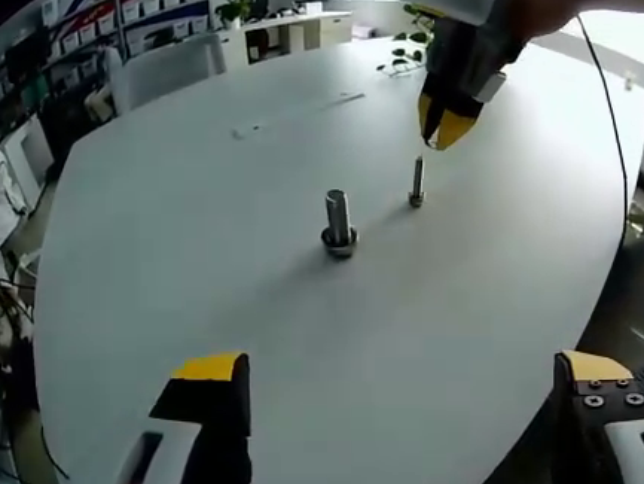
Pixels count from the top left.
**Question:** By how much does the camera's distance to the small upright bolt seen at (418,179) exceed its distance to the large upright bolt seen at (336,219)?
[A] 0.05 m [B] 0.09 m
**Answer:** A

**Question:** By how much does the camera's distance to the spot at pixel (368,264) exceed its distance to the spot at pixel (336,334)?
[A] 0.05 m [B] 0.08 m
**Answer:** A

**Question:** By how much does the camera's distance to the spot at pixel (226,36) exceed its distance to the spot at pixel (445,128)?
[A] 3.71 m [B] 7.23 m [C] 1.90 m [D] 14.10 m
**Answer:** C

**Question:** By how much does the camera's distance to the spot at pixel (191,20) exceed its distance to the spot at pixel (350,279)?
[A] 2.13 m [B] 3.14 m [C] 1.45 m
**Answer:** B

